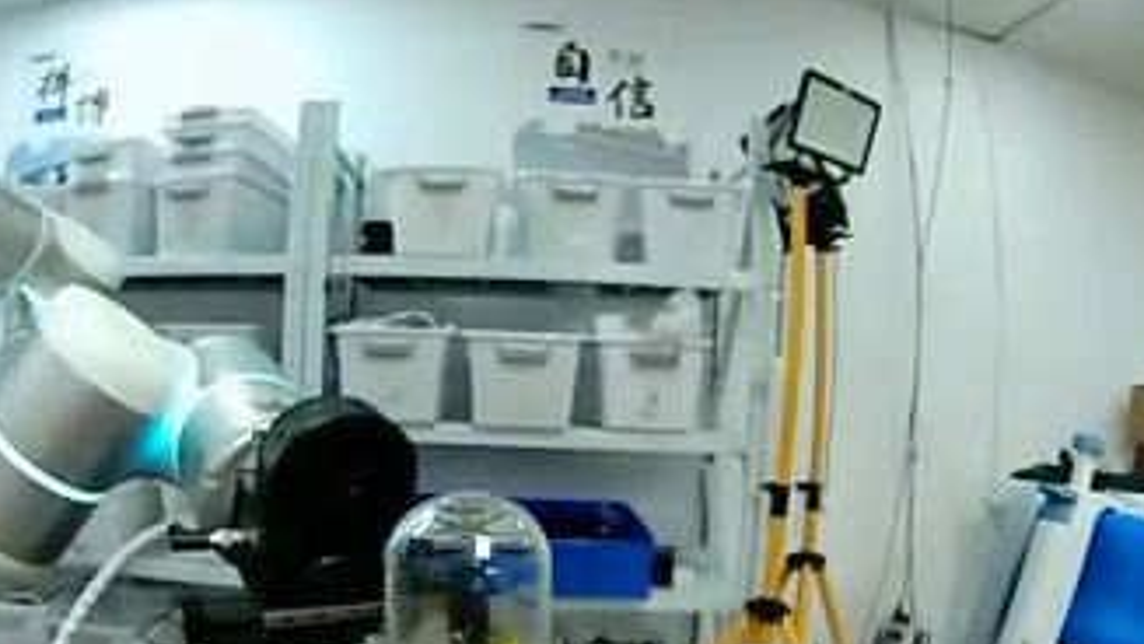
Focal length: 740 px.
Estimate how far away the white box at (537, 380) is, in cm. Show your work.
Actual span ≈ 24.2 cm
Edge pixels: (475, 378), (577, 382)
Span in the image = √((577 - 475)² + (382 - 378)²) = 102 px
Distance from the camera = focal length × actual span / span in the image = 740 × 24.2 / 102 = 175.6 cm
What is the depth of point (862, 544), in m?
2.330
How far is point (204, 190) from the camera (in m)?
1.837
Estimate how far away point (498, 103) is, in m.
2.340
